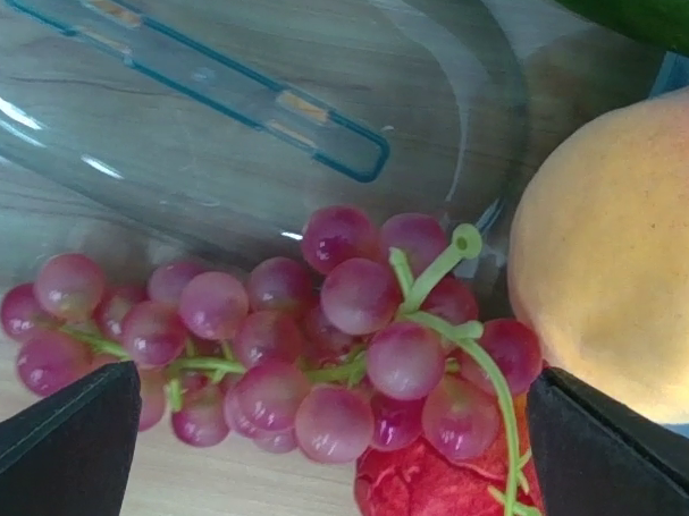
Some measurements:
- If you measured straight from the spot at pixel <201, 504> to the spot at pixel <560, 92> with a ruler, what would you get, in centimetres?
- 18.2cm
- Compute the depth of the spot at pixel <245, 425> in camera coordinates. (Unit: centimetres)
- 18.3cm
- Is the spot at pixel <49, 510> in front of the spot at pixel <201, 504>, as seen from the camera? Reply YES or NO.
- YES
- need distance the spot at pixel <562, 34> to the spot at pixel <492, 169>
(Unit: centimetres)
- 4.1cm
